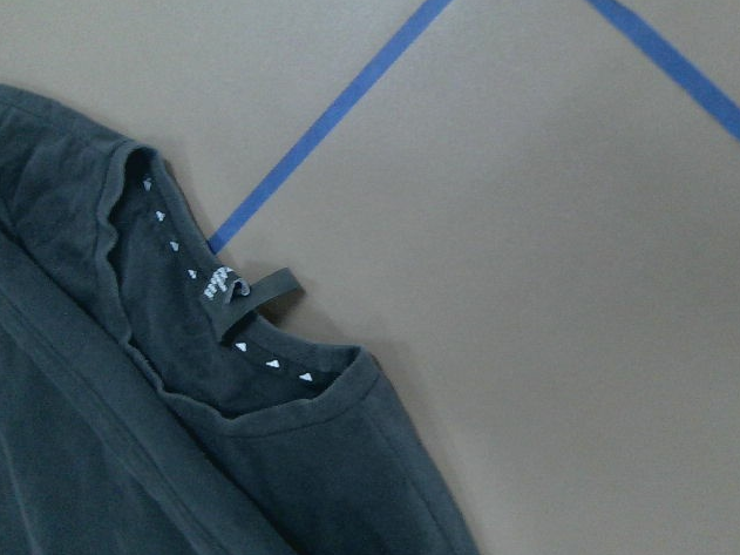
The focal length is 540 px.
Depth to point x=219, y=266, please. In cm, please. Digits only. 31.1
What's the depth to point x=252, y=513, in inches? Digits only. 11.6
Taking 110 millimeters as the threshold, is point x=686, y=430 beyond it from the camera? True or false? true
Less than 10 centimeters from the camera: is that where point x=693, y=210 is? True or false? false
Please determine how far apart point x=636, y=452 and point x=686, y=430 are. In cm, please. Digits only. 2.4
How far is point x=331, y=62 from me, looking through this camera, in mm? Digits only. 290
